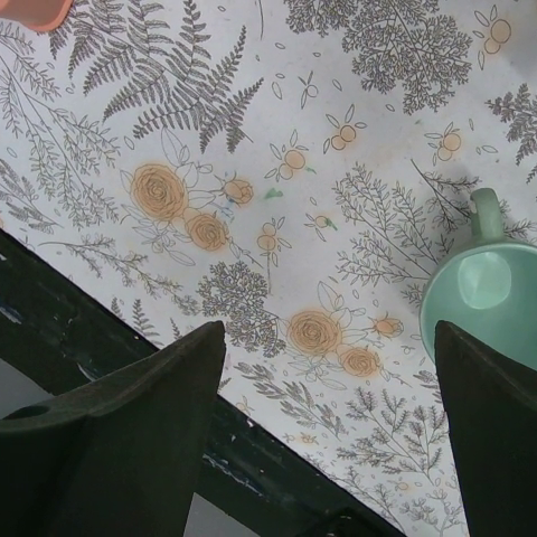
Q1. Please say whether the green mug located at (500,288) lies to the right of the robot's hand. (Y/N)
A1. Y

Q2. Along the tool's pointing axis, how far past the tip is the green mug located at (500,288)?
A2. Approximately 97 mm.

